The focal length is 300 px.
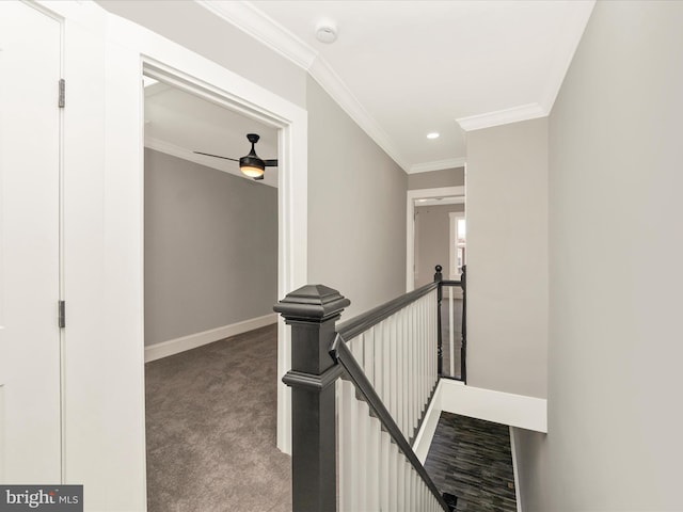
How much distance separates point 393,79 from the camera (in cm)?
223

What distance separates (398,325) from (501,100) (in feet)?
7.09

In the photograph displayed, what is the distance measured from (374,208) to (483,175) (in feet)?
3.62

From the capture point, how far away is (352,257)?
2.70m

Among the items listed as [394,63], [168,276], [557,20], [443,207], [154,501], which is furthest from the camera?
[443,207]

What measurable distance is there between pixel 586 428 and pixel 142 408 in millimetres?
2096

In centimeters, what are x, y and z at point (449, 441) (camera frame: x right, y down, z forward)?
(140, 239, 391)

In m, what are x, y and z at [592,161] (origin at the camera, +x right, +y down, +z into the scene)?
(1.25, -0.47, 1.51)

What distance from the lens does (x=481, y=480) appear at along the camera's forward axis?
10.9ft

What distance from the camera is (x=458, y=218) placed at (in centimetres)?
835

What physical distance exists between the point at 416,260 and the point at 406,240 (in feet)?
14.4

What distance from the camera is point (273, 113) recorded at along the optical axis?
1687 millimetres

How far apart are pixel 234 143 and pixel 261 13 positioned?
196cm

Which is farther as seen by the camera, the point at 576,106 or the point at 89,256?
the point at 576,106

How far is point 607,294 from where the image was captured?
1.30 metres

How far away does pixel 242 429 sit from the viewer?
6.54 feet

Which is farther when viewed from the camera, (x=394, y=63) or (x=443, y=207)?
(x=443, y=207)

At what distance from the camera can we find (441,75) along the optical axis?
2189 millimetres

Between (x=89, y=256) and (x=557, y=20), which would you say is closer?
(x=89, y=256)

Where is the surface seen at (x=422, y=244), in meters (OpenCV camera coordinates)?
(2.33, -0.32, 8.77)

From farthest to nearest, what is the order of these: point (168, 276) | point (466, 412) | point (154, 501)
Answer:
point (168, 276) > point (466, 412) > point (154, 501)

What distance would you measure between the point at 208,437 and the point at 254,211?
3453 mm

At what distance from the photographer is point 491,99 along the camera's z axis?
254cm
